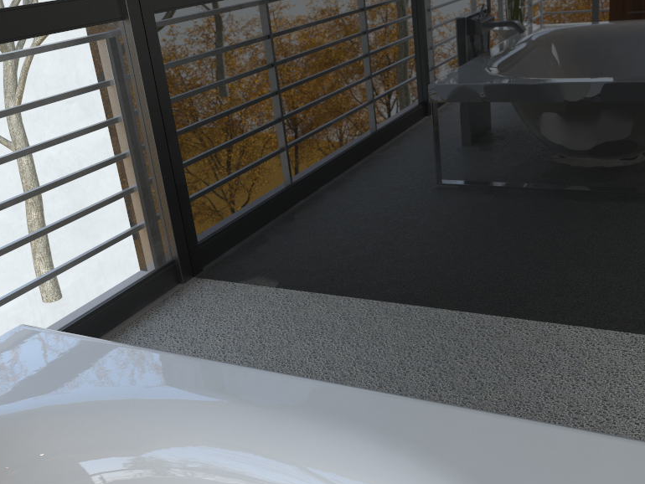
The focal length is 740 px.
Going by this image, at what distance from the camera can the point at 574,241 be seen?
213 centimetres

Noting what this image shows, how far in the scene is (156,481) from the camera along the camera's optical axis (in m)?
1.16

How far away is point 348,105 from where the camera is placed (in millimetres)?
2312

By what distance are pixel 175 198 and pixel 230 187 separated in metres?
0.26

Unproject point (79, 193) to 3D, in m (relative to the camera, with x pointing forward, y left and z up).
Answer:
(4.21, 1.36, 0.28)

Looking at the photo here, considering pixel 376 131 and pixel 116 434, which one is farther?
pixel 376 131

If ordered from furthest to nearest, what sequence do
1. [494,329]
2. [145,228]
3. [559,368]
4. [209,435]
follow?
1. [145,228]
2. [494,329]
3. [559,368]
4. [209,435]

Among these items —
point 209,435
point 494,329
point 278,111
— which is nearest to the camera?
point 209,435

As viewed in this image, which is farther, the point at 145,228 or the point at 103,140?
the point at 145,228

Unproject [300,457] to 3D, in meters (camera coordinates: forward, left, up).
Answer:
(1.06, 0.03, -0.31)

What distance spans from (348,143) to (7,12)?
1.06 meters

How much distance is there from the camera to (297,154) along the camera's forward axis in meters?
2.47

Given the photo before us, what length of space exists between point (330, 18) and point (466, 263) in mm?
863

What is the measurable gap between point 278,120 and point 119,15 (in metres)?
0.64

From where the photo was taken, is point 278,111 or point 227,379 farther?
point 278,111

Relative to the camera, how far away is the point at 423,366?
83.9 inches

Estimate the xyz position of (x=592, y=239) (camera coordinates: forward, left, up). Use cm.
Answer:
(210, -77, 1)

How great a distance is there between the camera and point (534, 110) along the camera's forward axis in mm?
2040

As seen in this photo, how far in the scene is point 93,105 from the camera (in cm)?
428

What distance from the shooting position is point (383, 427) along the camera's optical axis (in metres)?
1.06

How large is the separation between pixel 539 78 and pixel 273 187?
0.99m

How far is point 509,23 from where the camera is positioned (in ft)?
6.50

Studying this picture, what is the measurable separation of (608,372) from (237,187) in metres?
1.37
